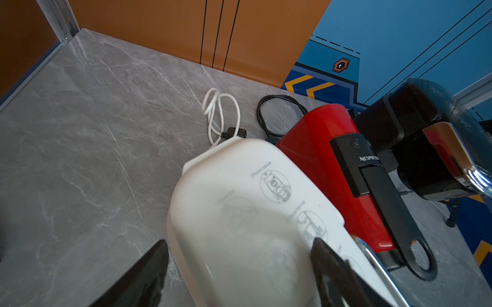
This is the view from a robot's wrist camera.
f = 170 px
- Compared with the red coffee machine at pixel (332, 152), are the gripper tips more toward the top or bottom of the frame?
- Bottom
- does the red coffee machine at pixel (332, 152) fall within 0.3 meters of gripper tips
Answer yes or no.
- Yes
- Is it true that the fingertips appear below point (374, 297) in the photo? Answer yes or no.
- No
